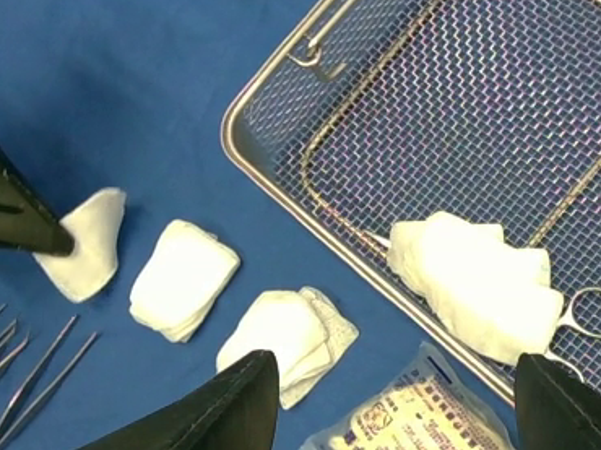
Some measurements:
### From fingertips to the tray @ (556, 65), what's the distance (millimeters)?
The straight-line distance between the gripper tips and the tray @ (556, 65) is 300 millimeters.

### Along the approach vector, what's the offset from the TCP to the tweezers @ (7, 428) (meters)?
The approach-axis offset between the TCP and the tweezers @ (7, 428) is 0.110 meters.

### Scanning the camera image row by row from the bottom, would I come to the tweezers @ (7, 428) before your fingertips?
Yes.

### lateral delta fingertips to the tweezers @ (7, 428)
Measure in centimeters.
The left/right gap between the gripper fingers and the tweezers @ (7, 428) measures 25.1 centimeters left.

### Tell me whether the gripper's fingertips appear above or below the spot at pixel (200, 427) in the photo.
In the photo, the gripper's fingertips are above the spot at pixel (200, 427).

